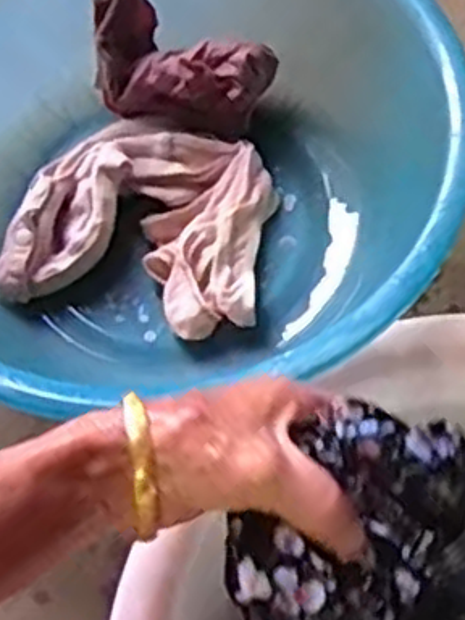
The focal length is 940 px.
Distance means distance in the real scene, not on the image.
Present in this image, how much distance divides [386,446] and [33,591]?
29.0cm

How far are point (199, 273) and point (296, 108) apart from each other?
0.17 metres

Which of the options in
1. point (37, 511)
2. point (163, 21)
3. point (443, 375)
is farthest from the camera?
point (163, 21)

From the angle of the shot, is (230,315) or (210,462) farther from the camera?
(230,315)

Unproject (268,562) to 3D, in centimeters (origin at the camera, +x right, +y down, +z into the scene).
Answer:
(1.4, 9.6, 37.0)

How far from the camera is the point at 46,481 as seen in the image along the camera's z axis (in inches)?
14.29

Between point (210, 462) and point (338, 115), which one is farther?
point (338, 115)

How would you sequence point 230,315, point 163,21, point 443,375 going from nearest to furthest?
point 443,375 → point 230,315 → point 163,21

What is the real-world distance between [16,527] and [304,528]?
0.11 metres

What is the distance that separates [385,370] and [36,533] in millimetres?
229

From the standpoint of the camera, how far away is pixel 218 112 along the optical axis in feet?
2.23

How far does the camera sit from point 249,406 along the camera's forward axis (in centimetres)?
39.0

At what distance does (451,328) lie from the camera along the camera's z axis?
512 millimetres

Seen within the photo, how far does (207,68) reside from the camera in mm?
658

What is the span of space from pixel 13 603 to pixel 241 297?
0.23 metres

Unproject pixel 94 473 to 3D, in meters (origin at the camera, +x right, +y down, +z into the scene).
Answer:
(-0.053, 0.063, 0.370)

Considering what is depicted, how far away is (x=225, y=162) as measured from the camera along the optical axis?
0.68 meters

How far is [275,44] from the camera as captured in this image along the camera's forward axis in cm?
70.6

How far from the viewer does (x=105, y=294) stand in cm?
67.9

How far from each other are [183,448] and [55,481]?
5.0cm

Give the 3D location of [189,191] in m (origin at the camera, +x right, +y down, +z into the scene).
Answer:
(-0.031, -0.086, 0.676)

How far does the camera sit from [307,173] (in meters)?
0.69
